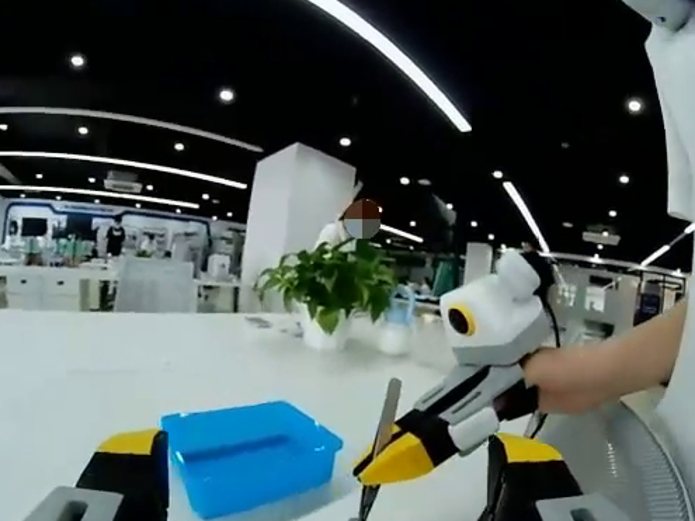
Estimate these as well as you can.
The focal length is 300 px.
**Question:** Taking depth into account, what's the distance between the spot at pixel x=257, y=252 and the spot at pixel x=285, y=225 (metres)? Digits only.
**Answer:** 0.605

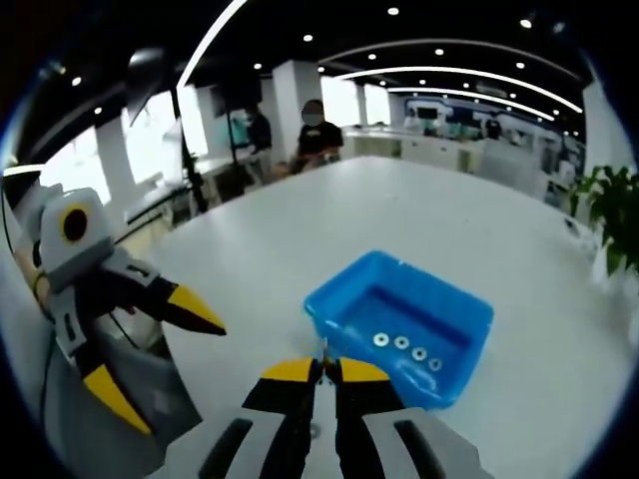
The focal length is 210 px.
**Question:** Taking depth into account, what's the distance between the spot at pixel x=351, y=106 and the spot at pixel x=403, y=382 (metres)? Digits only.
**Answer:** 6.003

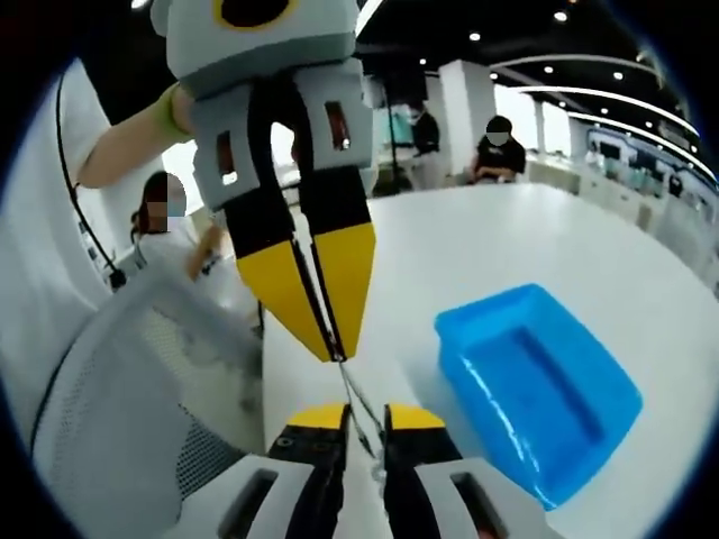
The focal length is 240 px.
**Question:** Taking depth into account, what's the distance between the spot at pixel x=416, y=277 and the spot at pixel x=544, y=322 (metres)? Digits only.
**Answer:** 0.185

